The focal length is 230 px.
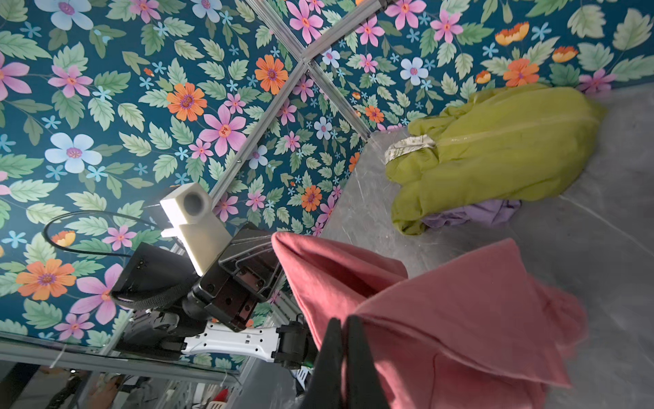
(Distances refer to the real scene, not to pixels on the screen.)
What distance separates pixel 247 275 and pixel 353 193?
0.677 metres

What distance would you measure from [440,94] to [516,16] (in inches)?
10.12

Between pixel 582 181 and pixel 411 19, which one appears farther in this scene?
pixel 411 19

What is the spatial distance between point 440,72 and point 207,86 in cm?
69.0

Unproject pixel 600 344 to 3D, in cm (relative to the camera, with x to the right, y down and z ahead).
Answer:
(36.8, 19.7, 32.6)

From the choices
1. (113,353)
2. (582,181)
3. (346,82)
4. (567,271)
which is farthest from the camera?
(346,82)

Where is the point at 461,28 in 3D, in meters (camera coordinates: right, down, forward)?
(0.281, -0.375, 0.541)

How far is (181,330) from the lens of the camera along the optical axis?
31.4 centimetres

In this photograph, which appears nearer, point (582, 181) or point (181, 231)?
point (181, 231)

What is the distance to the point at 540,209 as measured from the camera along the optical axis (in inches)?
17.97

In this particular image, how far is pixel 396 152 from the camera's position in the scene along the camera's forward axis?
751mm

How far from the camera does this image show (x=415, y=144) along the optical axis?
72.9cm

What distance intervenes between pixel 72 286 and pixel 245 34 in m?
0.797

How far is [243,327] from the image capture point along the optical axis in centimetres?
23.6

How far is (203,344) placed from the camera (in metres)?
0.499

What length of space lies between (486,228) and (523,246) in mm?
73

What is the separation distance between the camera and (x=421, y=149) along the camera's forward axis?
2.185ft

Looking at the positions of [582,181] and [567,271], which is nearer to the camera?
[567,271]

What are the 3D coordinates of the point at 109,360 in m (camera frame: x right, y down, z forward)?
(-0.608, 0.396, 0.597)

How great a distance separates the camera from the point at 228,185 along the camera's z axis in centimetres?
73.5

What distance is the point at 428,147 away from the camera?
657 mm

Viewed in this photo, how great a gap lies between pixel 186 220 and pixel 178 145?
577mm

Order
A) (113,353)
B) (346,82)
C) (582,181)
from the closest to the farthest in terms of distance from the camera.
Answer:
1. (582,181)
2. (113,353)
3. (346,82)
